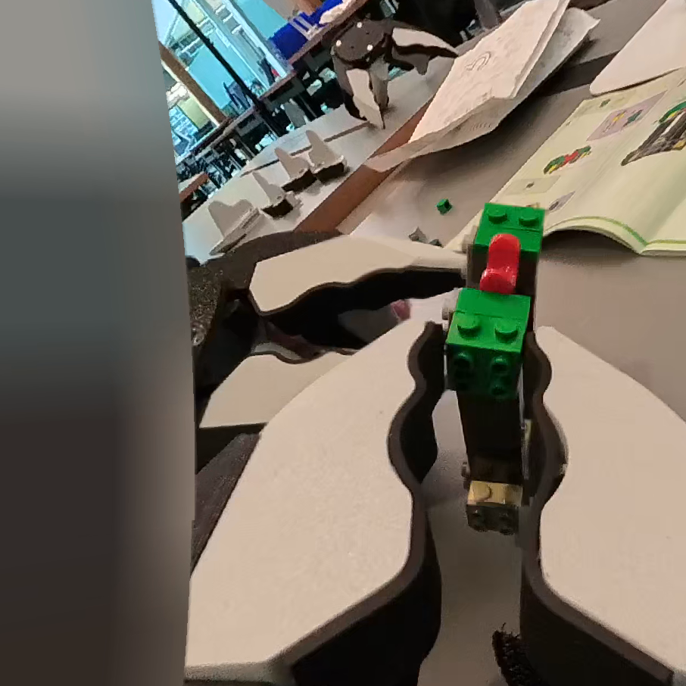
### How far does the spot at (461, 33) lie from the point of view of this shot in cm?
355.8cm

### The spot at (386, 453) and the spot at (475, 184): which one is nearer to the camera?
the spot at (386, 453)

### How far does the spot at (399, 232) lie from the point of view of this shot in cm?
55.1cm

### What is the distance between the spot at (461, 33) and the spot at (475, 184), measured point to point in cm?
351.8cm

